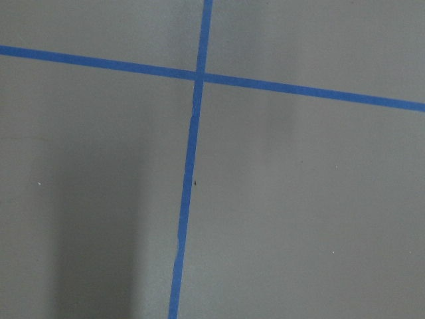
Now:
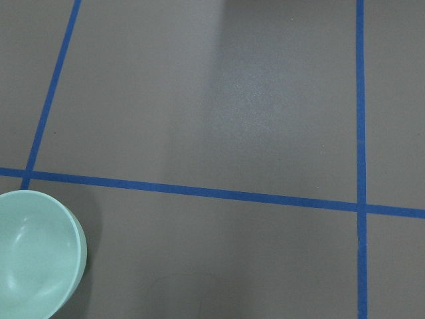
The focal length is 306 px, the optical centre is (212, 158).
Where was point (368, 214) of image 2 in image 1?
[205, 83]
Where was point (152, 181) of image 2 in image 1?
out of view
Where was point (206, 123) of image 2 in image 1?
out of view
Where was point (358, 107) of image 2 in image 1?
out of view
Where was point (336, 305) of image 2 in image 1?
[165, 166]
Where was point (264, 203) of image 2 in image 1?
[100, 68]
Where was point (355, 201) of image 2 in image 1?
[194, 69]
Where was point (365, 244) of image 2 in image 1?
[198, 112]
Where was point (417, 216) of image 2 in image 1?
[251, 86]
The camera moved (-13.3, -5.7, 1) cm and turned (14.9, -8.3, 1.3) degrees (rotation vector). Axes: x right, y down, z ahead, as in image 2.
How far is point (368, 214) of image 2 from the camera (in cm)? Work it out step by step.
In image 1: (205, 83)
Lens distortion: small
With the camera's turn undone = (205, 83) rotated by (-14.9, 8.3, -1.3) degrees = (249, 164)
Disparity in x = 249 - 368 = -119 px
Pixels from centre = 249 - 212 = 37 px
Depth = (focal length · move right - pixels from centre · move ahead) / disparity = (306 · (-13.3) - 37 · 1) / (-119) = (-4069.8 - 37) / (-119) = -4106.8 / (-119) = 34.5 cm
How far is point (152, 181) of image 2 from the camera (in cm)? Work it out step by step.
In image 1: out of view, so can't triangulate
Depth ≈ 36.9 cm
